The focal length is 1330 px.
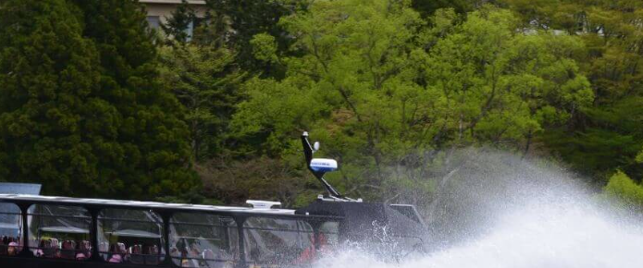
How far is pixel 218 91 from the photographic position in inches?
2384

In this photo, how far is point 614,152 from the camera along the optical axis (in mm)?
56700

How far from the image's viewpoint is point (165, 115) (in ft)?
180

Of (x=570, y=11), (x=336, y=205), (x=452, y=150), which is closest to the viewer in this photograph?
(x=336, y=205)

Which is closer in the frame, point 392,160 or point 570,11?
point 392,160

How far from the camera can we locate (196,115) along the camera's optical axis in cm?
6101

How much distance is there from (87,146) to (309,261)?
2963 centimetres

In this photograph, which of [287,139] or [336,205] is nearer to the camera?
[336,205]

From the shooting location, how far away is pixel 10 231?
26539mm

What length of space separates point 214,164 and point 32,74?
8.41 meters

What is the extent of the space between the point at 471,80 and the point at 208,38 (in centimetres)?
2016

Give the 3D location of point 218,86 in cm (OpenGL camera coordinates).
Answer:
(-473, 221, -6251)

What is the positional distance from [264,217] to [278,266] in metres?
0.94

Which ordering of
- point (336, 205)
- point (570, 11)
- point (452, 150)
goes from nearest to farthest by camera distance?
point (336, 205), point (452, 150), point (570, 11)

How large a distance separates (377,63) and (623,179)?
10.3 m

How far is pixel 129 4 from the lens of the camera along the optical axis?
2244 inches

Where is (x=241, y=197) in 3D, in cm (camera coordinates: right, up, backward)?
(-318, -252, -5359)

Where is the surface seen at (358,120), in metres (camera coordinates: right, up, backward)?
(1.36, 0.49, -49.21)

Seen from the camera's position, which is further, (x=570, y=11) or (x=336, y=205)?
(x=570, y=11)

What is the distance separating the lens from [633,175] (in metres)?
56.3

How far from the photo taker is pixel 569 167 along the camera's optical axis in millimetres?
53866

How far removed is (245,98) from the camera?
198 feet

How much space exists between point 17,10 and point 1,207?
30.2 meters
